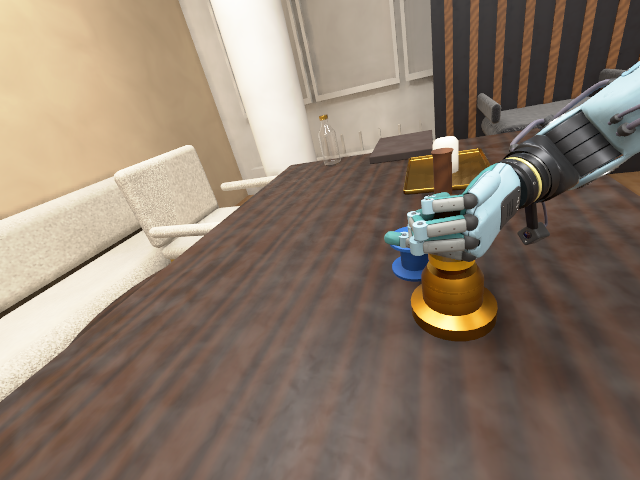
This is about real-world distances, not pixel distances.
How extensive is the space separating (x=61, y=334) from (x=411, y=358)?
5.437 feet

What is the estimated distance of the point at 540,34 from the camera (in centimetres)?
190.3

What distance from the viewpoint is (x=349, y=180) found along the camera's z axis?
3.203 feet

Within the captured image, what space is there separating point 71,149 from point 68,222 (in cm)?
52.7

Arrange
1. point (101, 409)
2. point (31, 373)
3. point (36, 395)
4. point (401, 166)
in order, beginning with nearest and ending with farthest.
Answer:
point (101, 409) → point (36, 395) → point (401, 166) → point (31, 373)

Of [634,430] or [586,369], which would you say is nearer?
[634,430]

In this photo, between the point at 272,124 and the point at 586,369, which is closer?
the point at 586,369

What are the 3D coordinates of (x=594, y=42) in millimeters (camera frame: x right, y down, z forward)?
(1735, -1248, 1849)

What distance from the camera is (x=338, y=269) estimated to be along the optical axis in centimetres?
54.0

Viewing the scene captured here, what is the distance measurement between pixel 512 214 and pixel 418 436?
24.6cm

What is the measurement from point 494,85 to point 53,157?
3.013 m

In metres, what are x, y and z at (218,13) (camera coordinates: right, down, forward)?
(-0.546, -1.217, 1.572)

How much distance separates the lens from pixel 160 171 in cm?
167.2

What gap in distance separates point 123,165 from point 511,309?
2688mm

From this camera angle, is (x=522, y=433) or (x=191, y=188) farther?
(x=191, y=188)

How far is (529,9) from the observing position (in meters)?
1.852

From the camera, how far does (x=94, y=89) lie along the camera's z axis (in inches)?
82.80

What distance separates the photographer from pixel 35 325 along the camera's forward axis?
1.365 metres

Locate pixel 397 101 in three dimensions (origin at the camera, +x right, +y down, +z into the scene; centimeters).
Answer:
(72.7, -129.9, 274.3)

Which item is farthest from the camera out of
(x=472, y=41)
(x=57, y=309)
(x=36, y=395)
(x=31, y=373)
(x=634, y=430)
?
(x=472, y=41)

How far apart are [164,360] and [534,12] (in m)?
2.675

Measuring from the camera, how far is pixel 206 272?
2.108 feet

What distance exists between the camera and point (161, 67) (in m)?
2.640
